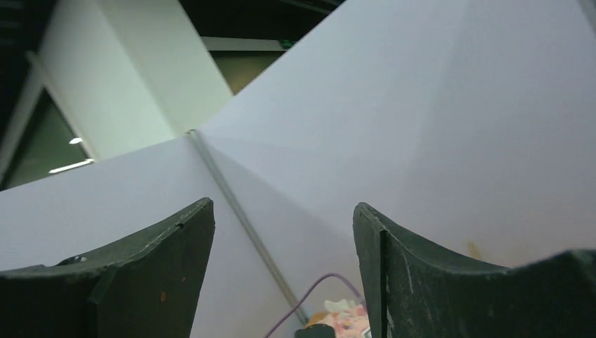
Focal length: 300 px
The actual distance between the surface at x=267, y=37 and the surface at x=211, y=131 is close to 1.77 metres.
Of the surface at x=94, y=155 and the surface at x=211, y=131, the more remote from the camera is the surface at x=94, y=155.
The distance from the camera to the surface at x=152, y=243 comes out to 0.09 metres.
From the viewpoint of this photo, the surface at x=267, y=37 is 2.68 metres away.
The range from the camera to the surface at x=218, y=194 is 1.25 metres.
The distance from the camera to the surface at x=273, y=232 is 1.25 metres.
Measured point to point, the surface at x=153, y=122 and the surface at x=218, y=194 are 0.71 metres apart.
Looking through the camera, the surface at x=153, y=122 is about 1.66 metres away.
